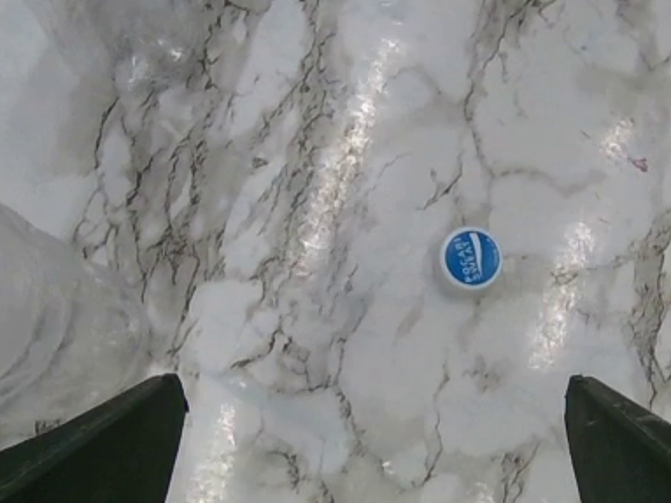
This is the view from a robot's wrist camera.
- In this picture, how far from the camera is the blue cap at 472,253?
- approximately 30.4 centimetres
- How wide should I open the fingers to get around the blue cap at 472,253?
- approximately 2.7 centimetres
